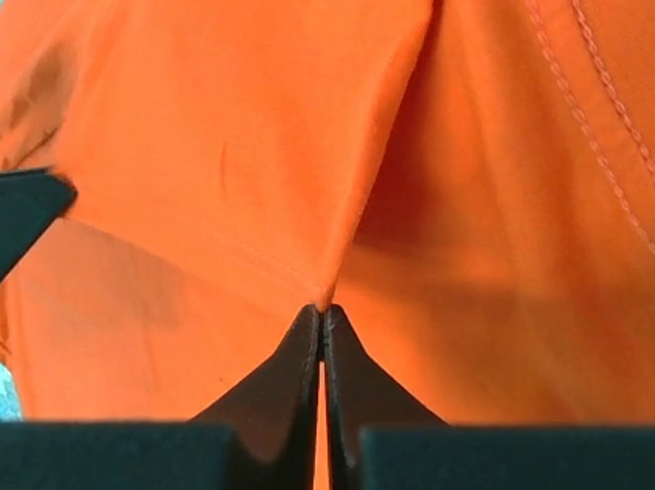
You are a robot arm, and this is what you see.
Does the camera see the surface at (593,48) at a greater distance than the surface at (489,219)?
No

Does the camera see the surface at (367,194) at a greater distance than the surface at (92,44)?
No

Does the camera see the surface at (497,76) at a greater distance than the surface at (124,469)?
Yes

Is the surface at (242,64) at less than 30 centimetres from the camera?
Yes

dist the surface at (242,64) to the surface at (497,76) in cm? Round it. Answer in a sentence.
Going straight from the surface at (242,64) to the surface at (497,76) covers 9 centimetres.

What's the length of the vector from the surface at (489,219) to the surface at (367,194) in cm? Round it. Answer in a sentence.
distance from the surface at (489,219) to the surface at (367,194) is roughly 3 centimetres

